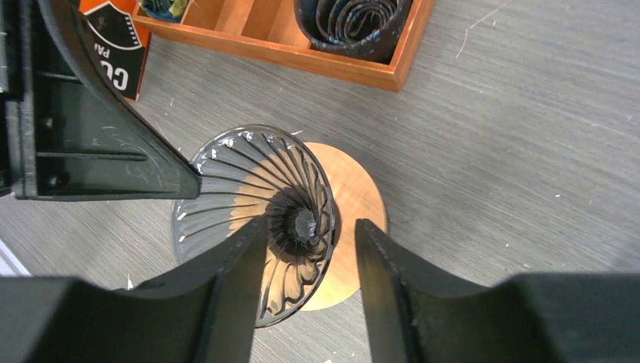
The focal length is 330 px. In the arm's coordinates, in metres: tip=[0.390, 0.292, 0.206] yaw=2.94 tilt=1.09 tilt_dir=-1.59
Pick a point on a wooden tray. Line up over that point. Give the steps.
Wooden tray: at (245, 28)
Where the gripper would land: (321, 227)
Offset right in the picture ≈ -0.120 m
Offset up in the picture ≈ 0.222 m
Picture right, in the arm's axes = (cos(yaw), sin(yaw)) = (cos(2.94), sin(2.94)) = (-0.980, 0.200)
Picture up, in the arm's axes = (-sin(yaw), cos(yaw)) = (-0.200, -0.980)
Move = offset right * picture right + offset up * picture up = -0.120 * (-0.980, 0.200) + 0.222 * (-0.200, -0.980) = (0.073, -0.242) m
Goal = tip + move = (0.390, 0.292) + (0.073, -0.242) = (0.463, 0.050) m
Length of the move = sqrt(0.073^2 + (-0.242)^2) = 0.253 m
Lined up to begin with (within 0.02 m)? 0.253 >= 0.02, so no
